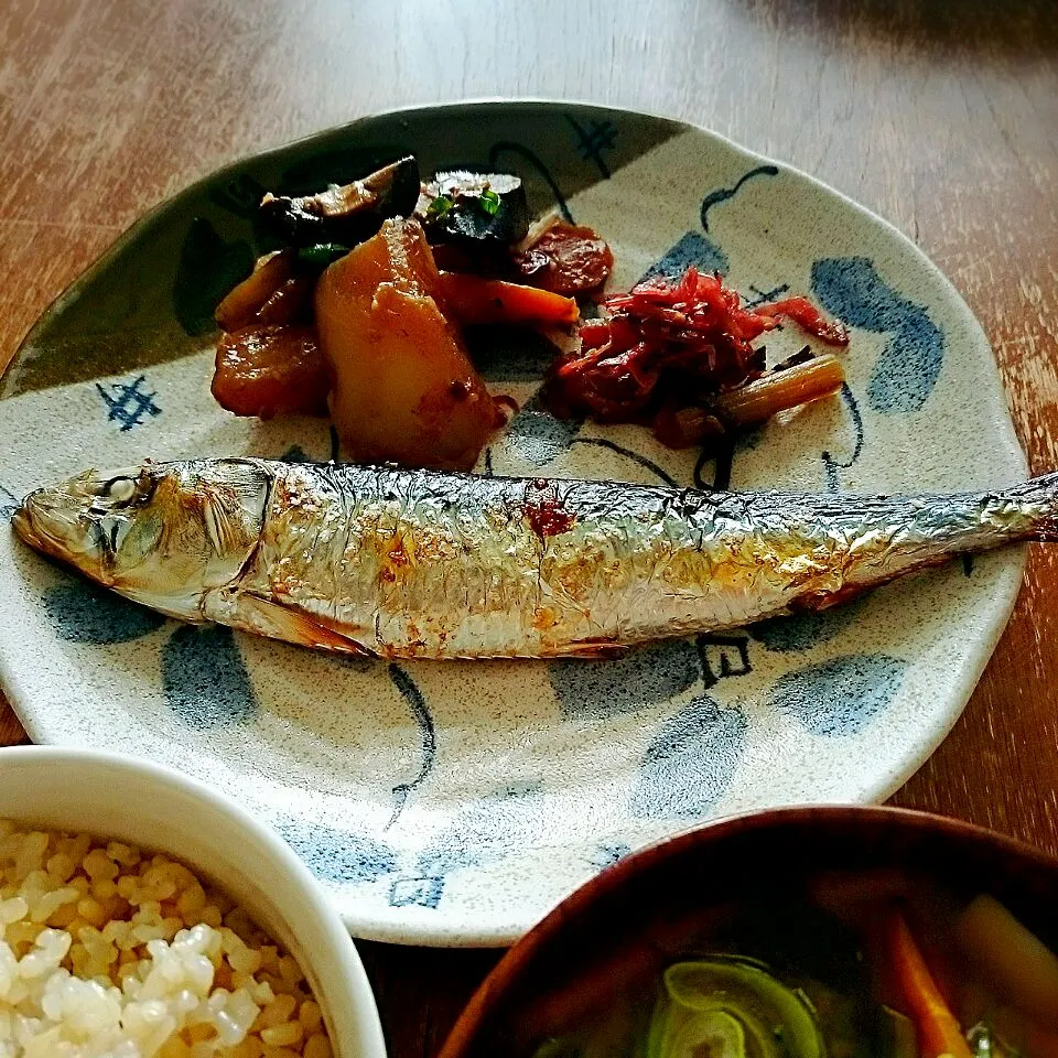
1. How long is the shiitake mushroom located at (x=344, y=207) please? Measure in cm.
3.3 centimeters
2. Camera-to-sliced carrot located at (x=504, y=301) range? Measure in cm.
35.2 centimeters
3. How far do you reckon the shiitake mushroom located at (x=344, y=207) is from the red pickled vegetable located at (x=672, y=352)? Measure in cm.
7.4 centimeters
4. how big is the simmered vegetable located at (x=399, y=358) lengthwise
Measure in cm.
4.8 centimeters
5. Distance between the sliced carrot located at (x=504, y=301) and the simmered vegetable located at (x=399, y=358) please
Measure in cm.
3.2 centimeters
